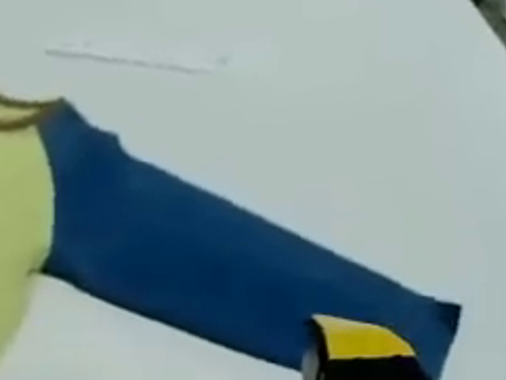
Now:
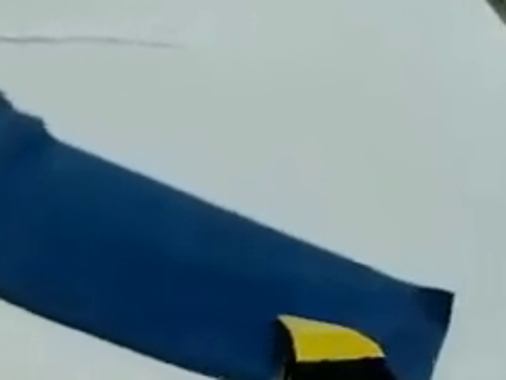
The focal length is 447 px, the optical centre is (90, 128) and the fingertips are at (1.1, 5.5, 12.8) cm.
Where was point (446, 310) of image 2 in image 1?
[454, 320]
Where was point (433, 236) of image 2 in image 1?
[444, 258]
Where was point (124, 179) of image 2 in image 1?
[193, 195]
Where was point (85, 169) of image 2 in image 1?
[159, 184]
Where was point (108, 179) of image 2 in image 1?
[179, 194]
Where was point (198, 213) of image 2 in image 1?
[252, 225]
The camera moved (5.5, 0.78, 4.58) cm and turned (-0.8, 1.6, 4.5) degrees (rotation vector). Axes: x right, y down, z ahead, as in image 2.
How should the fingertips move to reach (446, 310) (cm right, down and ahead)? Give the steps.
Same point in image 1: (454, 320)
Lens distortion: too large to triangulate
Depth by eye ~ 18.2 cm
Right of the camera ~ 20.8 cm
Down from the camera ~ 10.6 cm
From the fingertips = (right, down, depth) - fingertips = (20.8, 10.6, 18.2) - (1.1, 5.5, 12.8) = (19.7, 5.1, 5.4) cm
Between the fingers? no
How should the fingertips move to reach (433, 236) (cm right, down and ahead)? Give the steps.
Same point in image 1: (444, 258)
Lens distortion: too large to triangulate
Depth by eye ~ 22.5 cm
Right of the camera ~ 22.7 cm
Down from the camera ~ 7.1 cm
From the fingertips = (right, down, depth) - fingertips = (22.7, 7.1, 22.5) - (1.1, 5.5, 12.8) = (21.6, 1.6, 9.7) cm
Between the fingers? no
